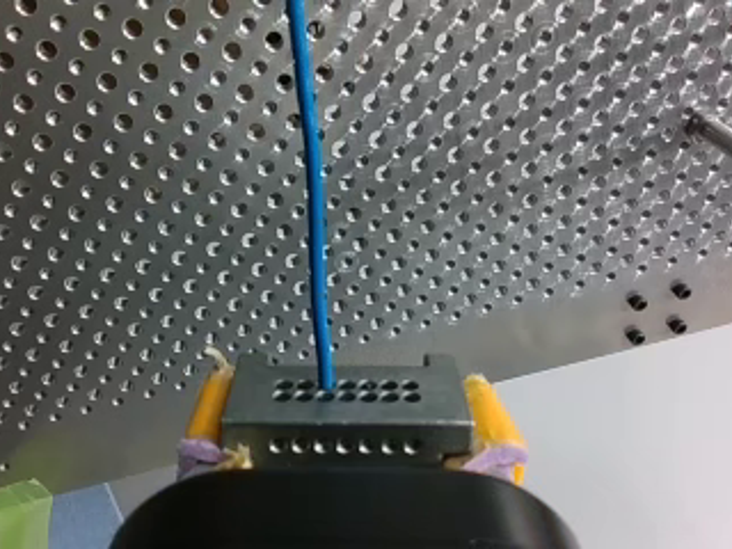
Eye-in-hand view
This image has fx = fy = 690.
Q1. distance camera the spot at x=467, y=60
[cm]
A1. 35.1

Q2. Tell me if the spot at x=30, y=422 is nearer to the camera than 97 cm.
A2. yes

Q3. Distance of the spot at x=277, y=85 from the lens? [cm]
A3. 34.0

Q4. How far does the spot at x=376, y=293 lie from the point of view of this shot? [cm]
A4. 42.1

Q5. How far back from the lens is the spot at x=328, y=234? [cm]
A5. 38.8

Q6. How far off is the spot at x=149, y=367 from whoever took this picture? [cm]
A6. 41.7

